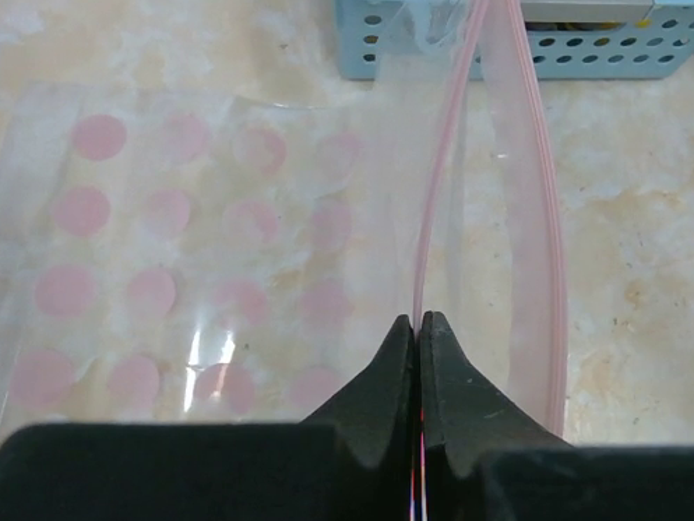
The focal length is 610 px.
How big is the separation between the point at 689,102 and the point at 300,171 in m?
0.23

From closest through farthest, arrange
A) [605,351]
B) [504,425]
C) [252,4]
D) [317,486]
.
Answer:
[317,486] < [504,425] < [605,351] < [252,4]

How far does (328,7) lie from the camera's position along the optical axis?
34.3cm

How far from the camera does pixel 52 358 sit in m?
0.29

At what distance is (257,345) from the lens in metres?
0.29

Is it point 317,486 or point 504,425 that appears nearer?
point 317,486

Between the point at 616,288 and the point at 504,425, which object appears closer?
the point at 504,425

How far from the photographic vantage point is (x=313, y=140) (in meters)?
0.32

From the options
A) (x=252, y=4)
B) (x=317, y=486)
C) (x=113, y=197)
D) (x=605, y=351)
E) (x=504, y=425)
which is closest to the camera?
(x=317, y=486)

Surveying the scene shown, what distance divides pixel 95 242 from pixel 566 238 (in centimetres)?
23.2

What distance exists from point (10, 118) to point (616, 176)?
12.41 inches

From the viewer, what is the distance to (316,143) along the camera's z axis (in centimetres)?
31.8

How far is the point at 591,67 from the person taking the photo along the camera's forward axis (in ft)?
1.03

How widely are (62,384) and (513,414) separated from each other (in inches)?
9.82

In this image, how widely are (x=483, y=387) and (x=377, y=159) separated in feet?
0.76

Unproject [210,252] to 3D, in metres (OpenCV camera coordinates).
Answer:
(-0.065, -0.004, 0.301)

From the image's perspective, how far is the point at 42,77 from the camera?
32.8 cm

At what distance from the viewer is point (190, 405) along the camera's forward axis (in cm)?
28.0

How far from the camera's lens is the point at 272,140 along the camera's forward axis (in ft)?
1.04

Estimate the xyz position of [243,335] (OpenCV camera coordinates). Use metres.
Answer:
(-0.047, 0.035, 0.289)

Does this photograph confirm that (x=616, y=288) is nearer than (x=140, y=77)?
Yes

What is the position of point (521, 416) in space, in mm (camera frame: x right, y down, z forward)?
(25, 22, 84)

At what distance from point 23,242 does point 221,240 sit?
9.1 centimetres
